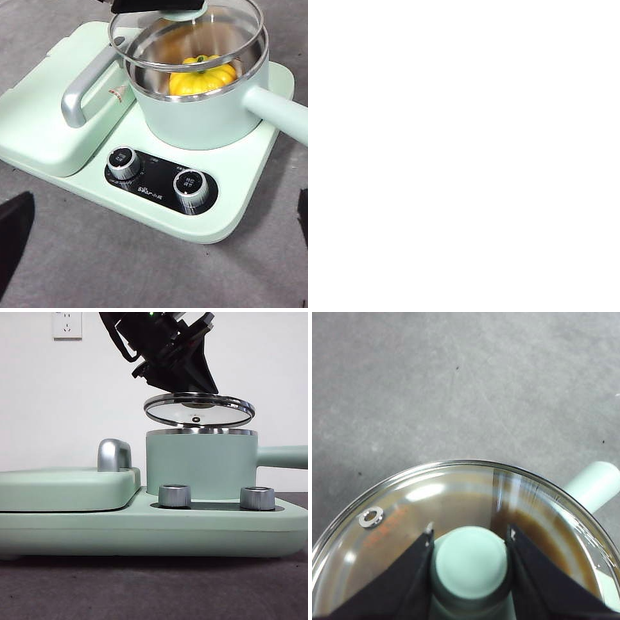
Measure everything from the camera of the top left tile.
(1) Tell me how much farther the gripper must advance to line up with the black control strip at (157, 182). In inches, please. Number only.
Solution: 8.8
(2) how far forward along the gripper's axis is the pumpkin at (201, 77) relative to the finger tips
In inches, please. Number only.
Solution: 11.1
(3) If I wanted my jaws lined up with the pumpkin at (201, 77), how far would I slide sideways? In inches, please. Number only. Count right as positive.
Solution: 1.6
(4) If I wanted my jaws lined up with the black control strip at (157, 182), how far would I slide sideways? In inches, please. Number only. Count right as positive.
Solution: -0.4
